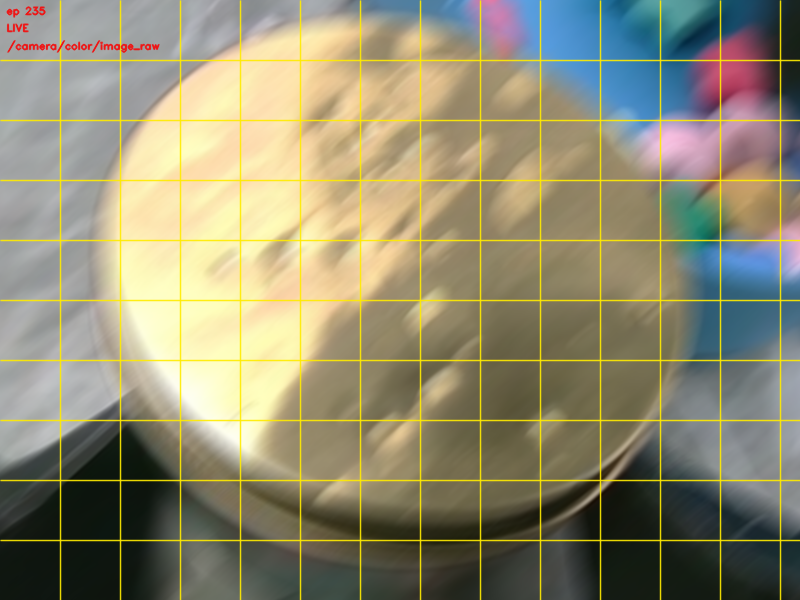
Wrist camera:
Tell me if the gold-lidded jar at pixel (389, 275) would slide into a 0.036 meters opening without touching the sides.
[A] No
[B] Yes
A
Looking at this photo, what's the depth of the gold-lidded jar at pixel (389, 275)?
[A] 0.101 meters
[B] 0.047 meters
A
